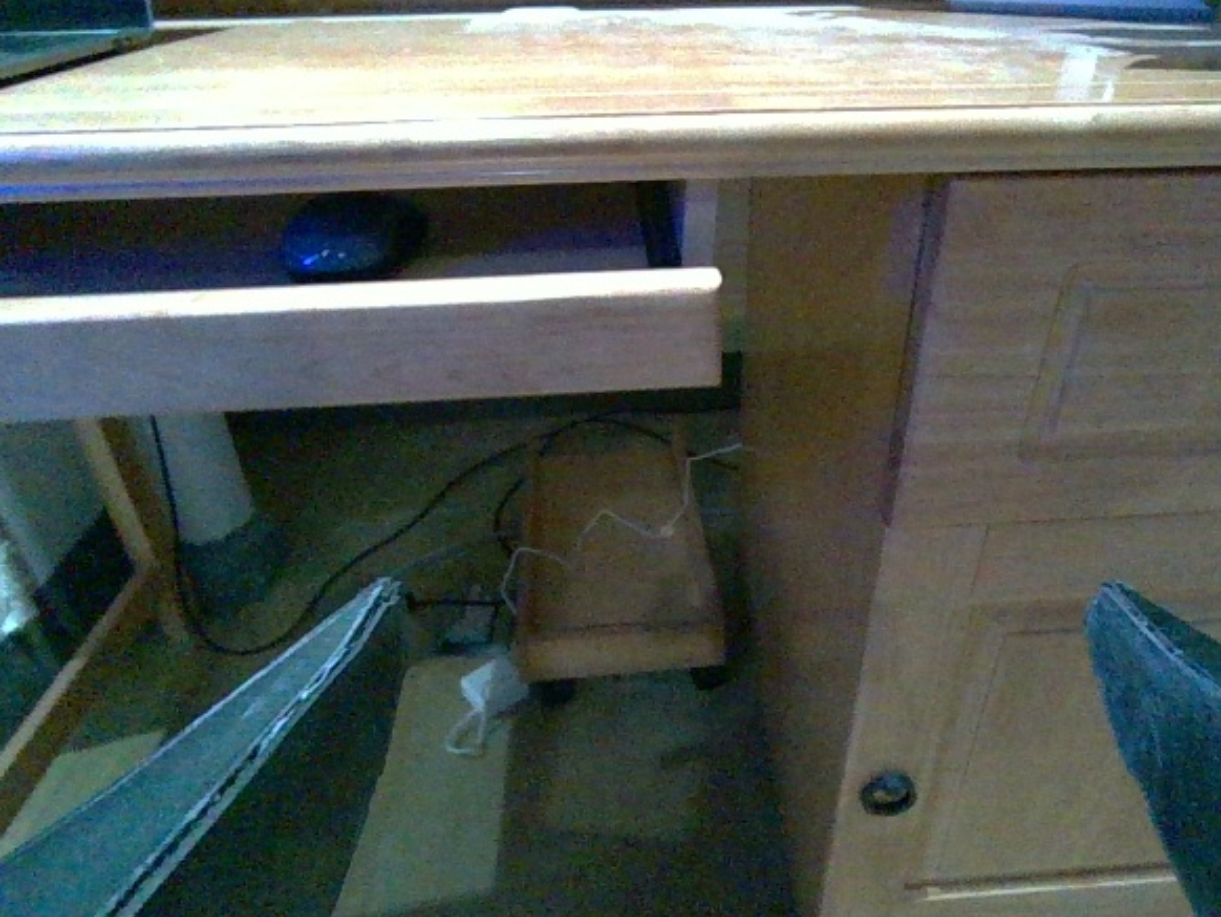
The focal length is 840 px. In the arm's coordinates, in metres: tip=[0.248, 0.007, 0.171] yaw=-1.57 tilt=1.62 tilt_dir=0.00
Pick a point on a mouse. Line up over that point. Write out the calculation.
Mouse: at (347, 236)
Spot straight below the gripper: (737, 613)
Error right in the image ≈ -0.141 m
Error up in the image ≈ 0.258 m
Image right, in the arm's axes = (cos(yaw), sin(yaw)) = (cos(-1.57), sin(-1.57)) = (0.001, -1.000)
Image up, in the arm's axes = (-sin(yaw), cos(yaw)) = (1.000, 0.001)
Move = error right * image right + error up * image up = -0.141 * (0.001, -1.000) + 0.258 * (1.000, 0.001) = (0.258, 0.141) m
New position = tip + move = (0.248, 0.007) + (0.258, 0.141) = (0.506, 0.148) m
Distance to move = sqrt(0.258^2 + 0.141^2) = 0.294 m
Lined up to begin with (within 0.02 m)? 0.294 >= 0.02, so no
